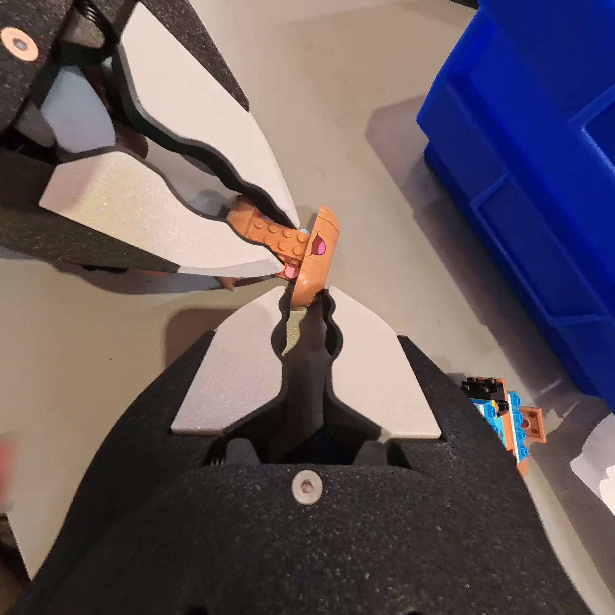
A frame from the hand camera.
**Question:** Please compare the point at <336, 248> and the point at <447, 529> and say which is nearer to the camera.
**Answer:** the point at <447, 529>

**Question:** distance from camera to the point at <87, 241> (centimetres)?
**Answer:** 8.1 cm

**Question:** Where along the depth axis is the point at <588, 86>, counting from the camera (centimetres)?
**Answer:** 8.6 cm

